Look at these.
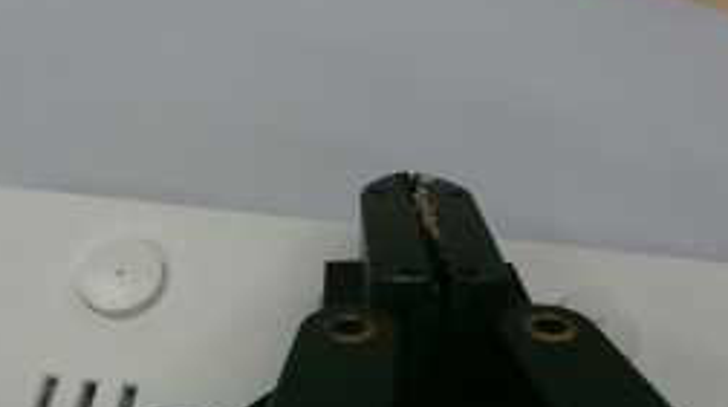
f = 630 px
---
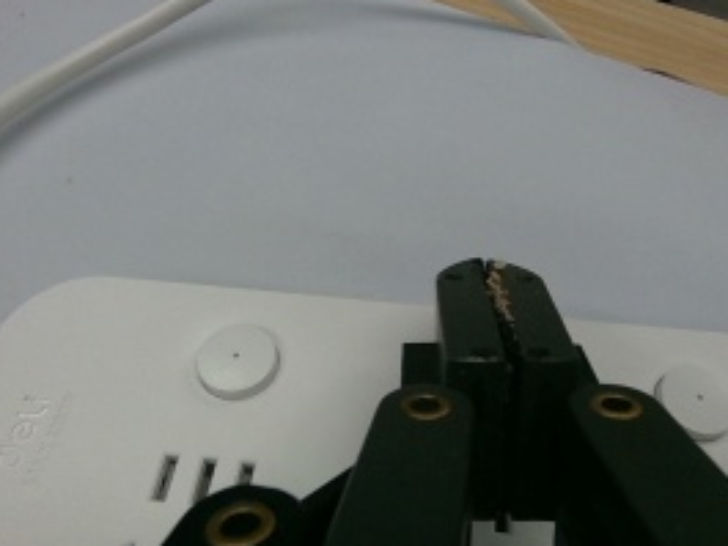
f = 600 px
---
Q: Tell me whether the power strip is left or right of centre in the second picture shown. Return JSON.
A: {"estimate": "left"}
